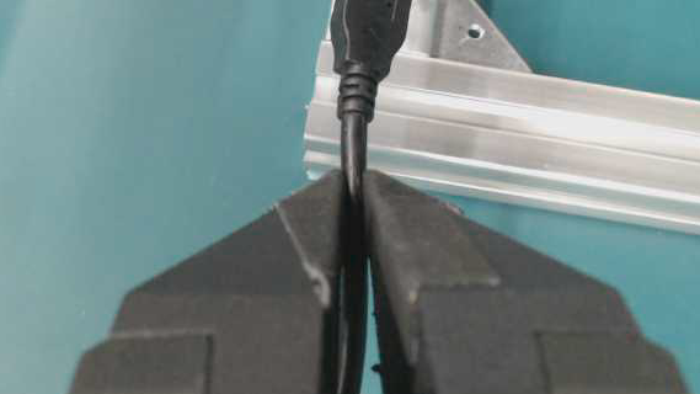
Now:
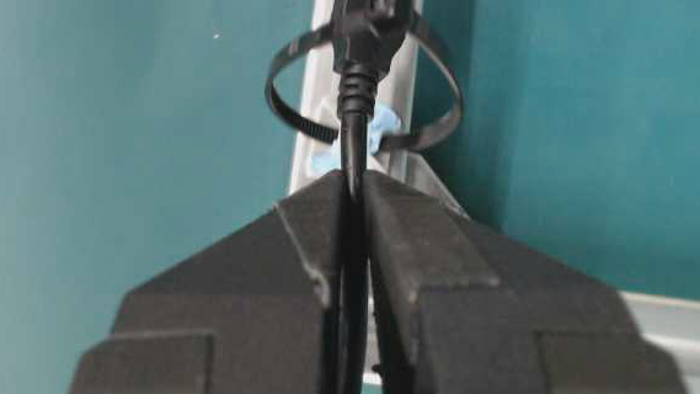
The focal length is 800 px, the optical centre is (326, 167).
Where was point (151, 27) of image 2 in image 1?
out of view
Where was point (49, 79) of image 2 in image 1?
out of view
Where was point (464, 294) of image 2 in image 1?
on the gripper
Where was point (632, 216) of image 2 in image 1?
[649, 56]
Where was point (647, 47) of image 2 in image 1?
out of view
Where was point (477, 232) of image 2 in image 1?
on the gripper
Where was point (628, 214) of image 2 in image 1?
[645, 55]
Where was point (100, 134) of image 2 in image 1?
out of view
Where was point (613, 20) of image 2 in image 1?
out of view
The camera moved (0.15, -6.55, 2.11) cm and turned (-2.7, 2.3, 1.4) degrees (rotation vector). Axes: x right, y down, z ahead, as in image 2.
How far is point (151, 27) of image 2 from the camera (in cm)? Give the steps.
Match in image 1: out of view, so can't triangulate
Depth: about 24.7 cm
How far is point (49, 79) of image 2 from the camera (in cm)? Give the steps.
Match in image 1: out of view, so can't triangulate
Depth: about 24.0 cm
